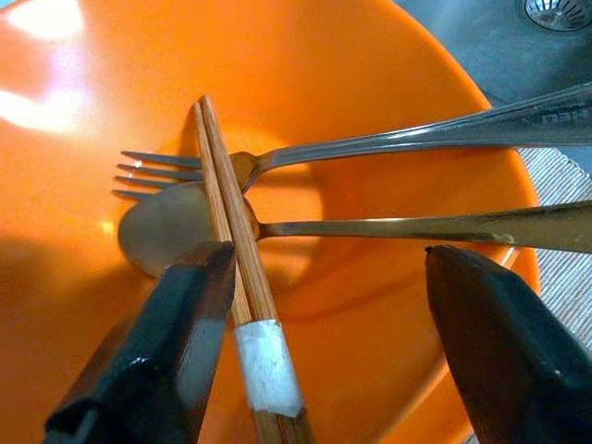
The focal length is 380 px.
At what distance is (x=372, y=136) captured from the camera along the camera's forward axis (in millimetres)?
129

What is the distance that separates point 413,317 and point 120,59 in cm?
14.8

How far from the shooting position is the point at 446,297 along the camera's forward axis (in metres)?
0.091

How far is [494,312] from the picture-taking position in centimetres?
6.9

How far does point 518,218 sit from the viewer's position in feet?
0.313

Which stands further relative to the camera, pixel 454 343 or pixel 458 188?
pixel 458 188

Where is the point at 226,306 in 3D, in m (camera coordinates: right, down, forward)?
(-0.019, 0.022, 0.099)

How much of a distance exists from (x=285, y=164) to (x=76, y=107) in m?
0.088

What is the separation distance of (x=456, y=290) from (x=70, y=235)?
140mm

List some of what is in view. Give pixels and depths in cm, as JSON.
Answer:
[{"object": "spoon", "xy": [278, 227], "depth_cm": 13.9}]

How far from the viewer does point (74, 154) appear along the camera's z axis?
6.07 inches

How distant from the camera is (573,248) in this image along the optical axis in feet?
0.292

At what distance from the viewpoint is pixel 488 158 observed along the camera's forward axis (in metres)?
0.118

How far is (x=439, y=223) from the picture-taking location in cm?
10.6

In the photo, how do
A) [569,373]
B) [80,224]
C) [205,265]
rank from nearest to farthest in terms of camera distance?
[569,373], [205,265], [80,224]

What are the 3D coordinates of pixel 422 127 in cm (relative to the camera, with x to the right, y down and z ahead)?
(4.0, -3.1, 12.0)

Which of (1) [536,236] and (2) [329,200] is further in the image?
(2) [329,200]

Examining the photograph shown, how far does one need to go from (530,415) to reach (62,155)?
17.1 centimetres
